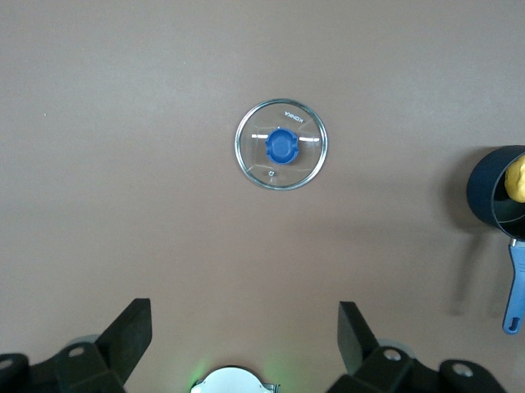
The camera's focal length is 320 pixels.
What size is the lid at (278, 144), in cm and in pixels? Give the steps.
Actual span ≈ 17.2 cm
Edge pixels: (235, 144), (326, 144)
Span in pixels = 326 - 235 = 91 px
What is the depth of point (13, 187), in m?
0.633
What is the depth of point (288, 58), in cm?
57.2
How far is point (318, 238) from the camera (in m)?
0.642
